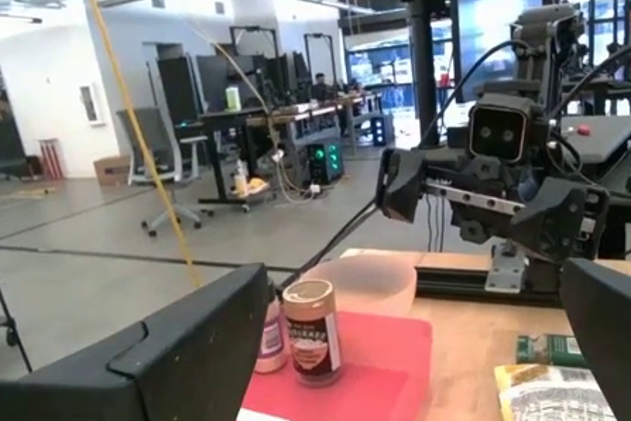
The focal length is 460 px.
Operator: Is the breadth of the can at pixel 312,332 smaller than 1 inch? Return JSON.
Robot: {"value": false}
Operator: Whats the length of the can at pixel 312,332
Answer in inches. Return JSON.
Robot: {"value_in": 4.6}
Operator: What's the distance to the can at pixel 312,332 from the camera position? Answer in inches. Return JSON.
Robot: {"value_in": 20.0}
